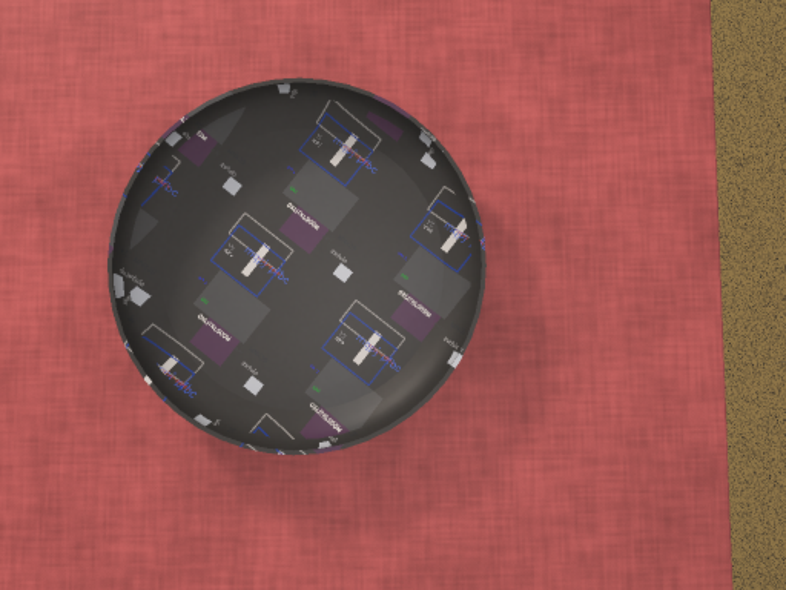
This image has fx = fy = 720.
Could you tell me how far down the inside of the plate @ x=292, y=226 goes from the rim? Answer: 0.031 metres
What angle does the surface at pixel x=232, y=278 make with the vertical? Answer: 90 degrees
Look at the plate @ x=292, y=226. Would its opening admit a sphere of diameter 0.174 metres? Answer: yes
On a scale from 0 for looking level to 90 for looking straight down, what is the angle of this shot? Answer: 86 degrees
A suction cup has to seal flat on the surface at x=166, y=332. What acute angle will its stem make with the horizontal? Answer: 64 degrees
